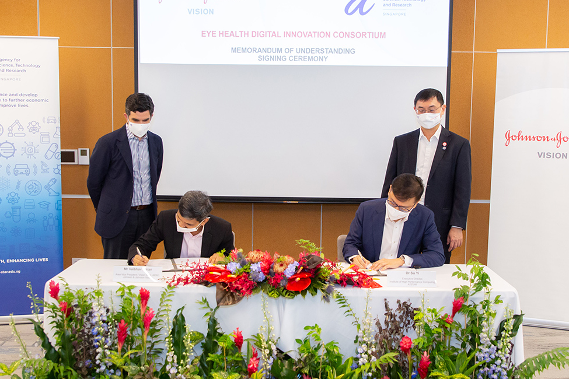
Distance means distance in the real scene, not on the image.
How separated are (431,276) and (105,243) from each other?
7.42ft

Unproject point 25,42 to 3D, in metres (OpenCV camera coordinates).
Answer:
(-1.91, -1.09, 3.47)

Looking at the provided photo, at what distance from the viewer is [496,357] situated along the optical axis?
6.65 ft

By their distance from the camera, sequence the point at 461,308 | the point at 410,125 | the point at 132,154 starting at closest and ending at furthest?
the point at 461,308
the point at 132,154
the point at 410,125

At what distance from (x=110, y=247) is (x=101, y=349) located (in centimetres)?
144

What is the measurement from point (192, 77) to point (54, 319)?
2245 millimetres

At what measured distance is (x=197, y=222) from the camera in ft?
8.41

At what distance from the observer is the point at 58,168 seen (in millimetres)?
3591

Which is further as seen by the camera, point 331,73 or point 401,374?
point 331,73

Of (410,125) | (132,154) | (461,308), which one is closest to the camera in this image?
(461,308)

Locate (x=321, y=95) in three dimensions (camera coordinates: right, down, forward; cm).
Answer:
(30, -76, 382)

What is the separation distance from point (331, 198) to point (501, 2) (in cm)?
213

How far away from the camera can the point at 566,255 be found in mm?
3601

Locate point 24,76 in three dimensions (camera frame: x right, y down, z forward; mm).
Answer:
(-1921, -840, 3494)

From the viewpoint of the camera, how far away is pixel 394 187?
99.9 inches

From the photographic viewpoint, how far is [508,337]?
200 centimetres

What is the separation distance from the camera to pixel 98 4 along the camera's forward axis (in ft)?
12.8

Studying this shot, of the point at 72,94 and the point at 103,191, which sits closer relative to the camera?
the point at 103,191

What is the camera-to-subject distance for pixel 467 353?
209 centimetres

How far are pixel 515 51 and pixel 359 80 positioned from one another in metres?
1.18

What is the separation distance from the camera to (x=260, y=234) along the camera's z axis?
4.13 m

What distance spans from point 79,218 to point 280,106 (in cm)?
199

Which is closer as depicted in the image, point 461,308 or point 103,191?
point 461,308
